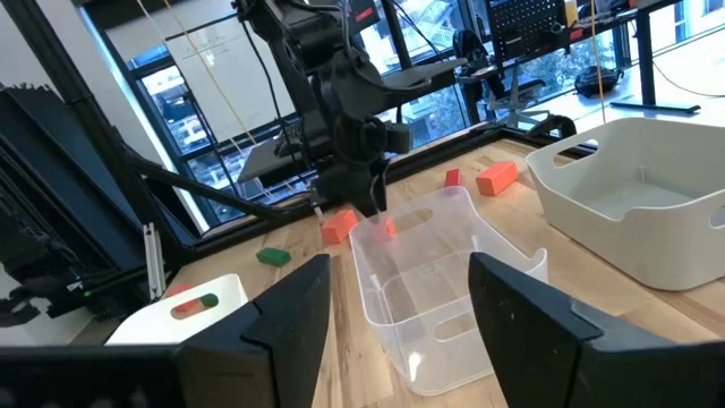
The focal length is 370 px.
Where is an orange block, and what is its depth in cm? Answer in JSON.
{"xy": [500, 175], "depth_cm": 54.9}
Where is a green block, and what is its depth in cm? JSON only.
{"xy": [273, 256], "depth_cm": 60.2}
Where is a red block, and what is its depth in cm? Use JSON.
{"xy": [454, 173], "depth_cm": 64.2}
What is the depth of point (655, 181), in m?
0.417
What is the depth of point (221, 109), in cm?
331.2
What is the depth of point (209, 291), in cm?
41.9
